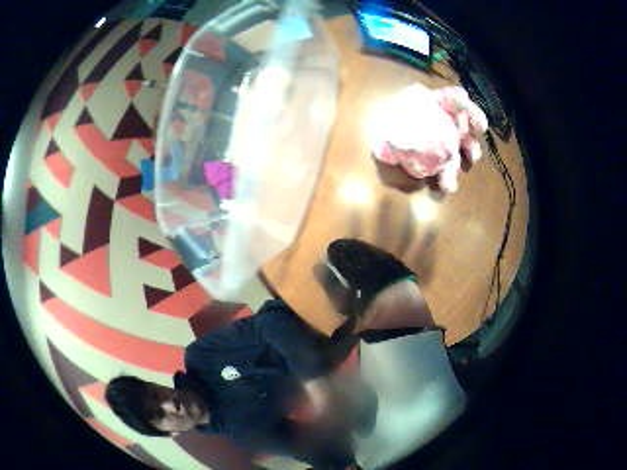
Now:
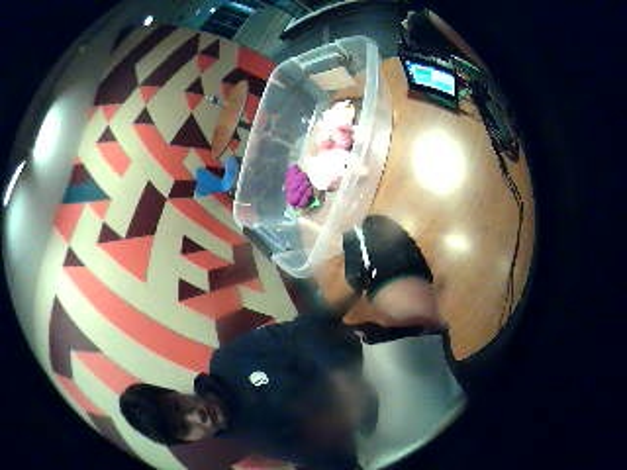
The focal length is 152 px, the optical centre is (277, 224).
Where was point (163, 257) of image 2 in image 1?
[123, 265]
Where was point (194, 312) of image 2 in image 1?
[166, 316]
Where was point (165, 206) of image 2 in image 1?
[114, 209]
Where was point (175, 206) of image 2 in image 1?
[124, 207]
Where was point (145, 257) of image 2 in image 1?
[106, 270]
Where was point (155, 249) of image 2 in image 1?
[113, 259]
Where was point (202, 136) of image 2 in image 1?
[143, 124]
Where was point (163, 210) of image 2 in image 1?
[113, 214]
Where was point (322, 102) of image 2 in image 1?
[252, 68]
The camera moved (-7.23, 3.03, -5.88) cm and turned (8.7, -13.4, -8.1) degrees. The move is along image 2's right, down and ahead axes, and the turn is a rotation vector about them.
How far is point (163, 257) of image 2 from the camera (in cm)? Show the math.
Same point in image 1: (123, 265)
Lens distortion: too large to triangulate
Estimated depth ≈ 121.3 cm
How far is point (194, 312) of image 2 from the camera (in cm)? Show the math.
Same point in image 1: (166, 316)
Lens distortion: too large to triangulate
Estimated depth ≈ 100.2 cm
